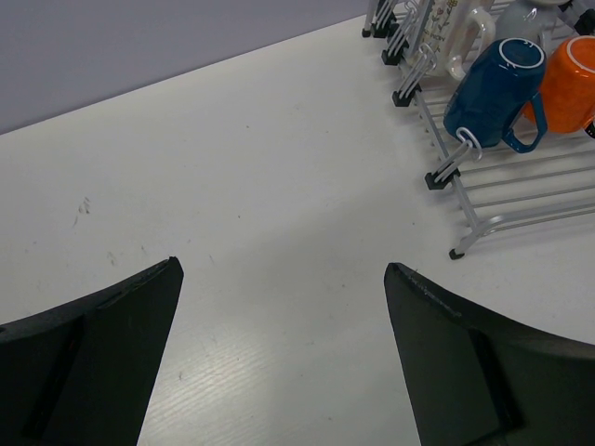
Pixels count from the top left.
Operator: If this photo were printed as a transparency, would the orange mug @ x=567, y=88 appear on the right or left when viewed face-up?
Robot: right
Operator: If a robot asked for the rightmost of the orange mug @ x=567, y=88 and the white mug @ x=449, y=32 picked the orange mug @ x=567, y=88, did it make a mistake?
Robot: no
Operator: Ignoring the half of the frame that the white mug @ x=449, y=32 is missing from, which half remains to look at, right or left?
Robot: right
